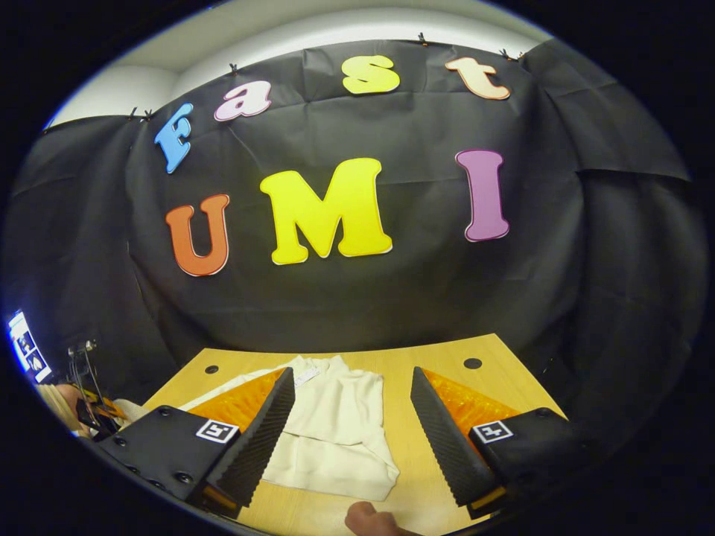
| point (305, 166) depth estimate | 27.5in |
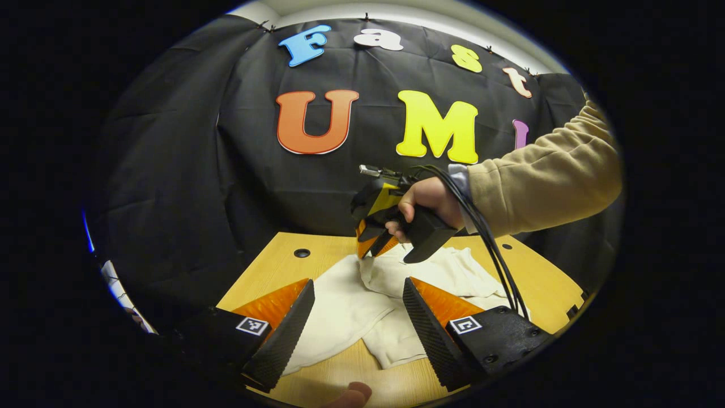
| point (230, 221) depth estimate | 25.2in |
